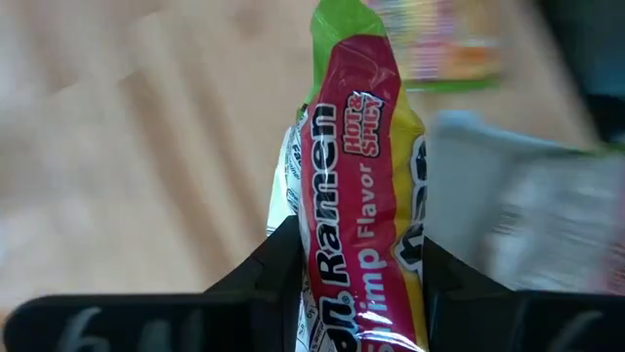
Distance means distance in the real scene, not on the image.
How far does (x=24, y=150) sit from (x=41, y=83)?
73mm

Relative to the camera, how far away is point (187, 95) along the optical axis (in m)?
0.320

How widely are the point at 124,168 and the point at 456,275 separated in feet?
1.128

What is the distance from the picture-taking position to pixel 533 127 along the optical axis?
291 millimetres

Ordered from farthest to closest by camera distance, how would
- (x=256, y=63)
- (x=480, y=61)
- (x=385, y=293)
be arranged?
(x=256, y=63), (x=480, y=61), (x=385, y=293)

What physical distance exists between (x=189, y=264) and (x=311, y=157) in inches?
11.29

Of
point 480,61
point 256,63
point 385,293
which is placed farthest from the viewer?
point 256,63

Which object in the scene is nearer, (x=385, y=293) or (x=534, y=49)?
(x=385, y=293)

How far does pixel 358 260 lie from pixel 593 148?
1.088ft

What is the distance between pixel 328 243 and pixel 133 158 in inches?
12.52

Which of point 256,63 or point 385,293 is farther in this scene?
point 256,63

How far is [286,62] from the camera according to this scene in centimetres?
31.3

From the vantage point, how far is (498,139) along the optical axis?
0.293 metres

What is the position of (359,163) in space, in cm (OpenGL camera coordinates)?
(1.0, 0.3, -7.0)

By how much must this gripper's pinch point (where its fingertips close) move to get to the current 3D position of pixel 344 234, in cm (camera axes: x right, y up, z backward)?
(-0.4, 0.7, 4.0)

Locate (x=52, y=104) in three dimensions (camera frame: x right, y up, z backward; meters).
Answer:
(-0.278, 0.079, -0.332)

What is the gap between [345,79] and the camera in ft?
0.244

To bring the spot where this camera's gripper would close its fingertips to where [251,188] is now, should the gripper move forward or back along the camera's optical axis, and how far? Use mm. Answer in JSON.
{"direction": "forward", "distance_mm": 203}

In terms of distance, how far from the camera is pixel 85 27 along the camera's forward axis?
331mm

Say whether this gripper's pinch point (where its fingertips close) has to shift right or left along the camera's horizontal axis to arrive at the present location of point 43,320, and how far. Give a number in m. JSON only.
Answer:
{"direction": "left", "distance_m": 0.040}

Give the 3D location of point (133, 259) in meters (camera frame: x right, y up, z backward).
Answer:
(-0.185, -0.083, -0.321)

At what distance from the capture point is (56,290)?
327 mm

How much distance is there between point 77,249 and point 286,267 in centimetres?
35.6

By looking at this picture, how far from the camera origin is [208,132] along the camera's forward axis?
318mm

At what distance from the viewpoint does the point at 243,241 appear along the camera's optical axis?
31.2cm

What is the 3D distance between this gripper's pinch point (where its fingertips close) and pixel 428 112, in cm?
22.9

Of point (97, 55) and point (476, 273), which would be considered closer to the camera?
point (476, 273)
